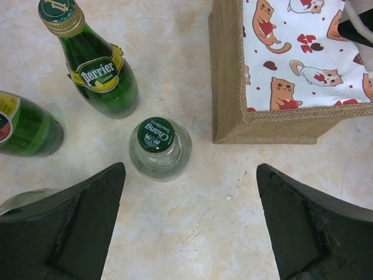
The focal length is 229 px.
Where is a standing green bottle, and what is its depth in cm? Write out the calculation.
Position in the image: (100, 79)
Edges: (67, 65), (112, 44)
Apparent size = sqrt((112 - 67)^2 + (65 - 44)^2) = 50 px
Real size ≈ 4.8 cm
Depth = focal length * real size / apparent size = 229 * 4.8 / 50 = 22.0 cm
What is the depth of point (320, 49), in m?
0.257
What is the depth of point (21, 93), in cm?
33.3
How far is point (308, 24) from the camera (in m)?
0.261
